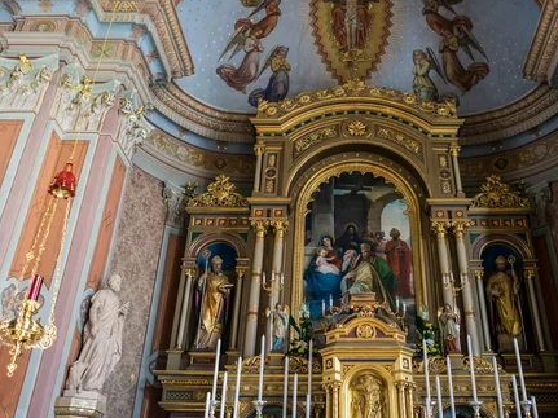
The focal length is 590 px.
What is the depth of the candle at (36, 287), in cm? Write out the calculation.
Edges: (39, 274), (32, 299)
True span ≈ 23.1 cm
Apparent span = √((39 - 32)² + (299 - 274)²) = 26 px
Distance from the camera = focal length × true span / apparent span = 590 × 23.1 / 26 = 524.2 cm
